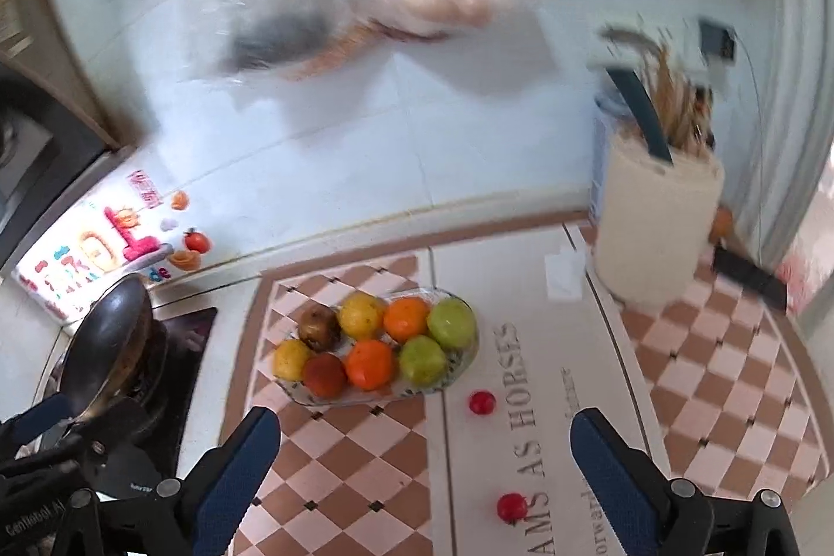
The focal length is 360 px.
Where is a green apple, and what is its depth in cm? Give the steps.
Pixel: (424, 363)
Opposite edges: (405, 343), (439, 378)
Apparent span = sqrt((439 - 405)^2 + (378 - 343)^2) = 49 px
Actual span: about 5.5 cm
Depth = focal length * actual span / apparent span = 360 * 5.5 / 49 = 40.4 cm
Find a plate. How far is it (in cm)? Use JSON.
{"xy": [398, 389], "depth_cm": 42.7}
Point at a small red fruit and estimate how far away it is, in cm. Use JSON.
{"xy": [512, 505], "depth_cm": 31.3}
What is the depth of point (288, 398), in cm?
47.3
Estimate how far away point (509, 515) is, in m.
0.31
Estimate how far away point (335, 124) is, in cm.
45.5
